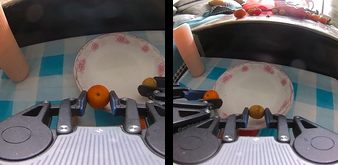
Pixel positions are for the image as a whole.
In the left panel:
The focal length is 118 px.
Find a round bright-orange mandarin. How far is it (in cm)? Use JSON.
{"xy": [98, 96], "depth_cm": 13.5}
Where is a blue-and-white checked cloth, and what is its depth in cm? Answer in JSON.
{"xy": [52, 67], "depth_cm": 24.9}
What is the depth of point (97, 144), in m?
0.049
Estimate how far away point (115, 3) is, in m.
0.231
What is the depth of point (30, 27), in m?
0.241
